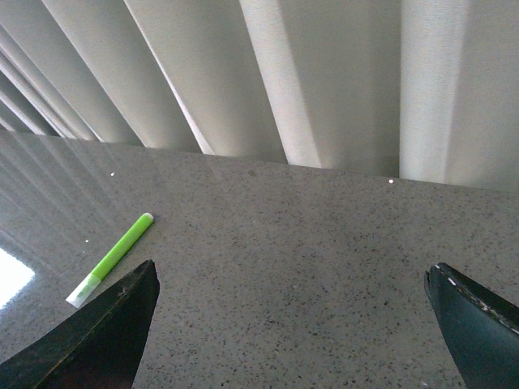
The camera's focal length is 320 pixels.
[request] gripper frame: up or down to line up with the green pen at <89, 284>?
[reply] down
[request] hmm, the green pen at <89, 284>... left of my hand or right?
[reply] left
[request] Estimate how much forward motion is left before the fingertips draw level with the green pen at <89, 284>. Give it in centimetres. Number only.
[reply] 18.8
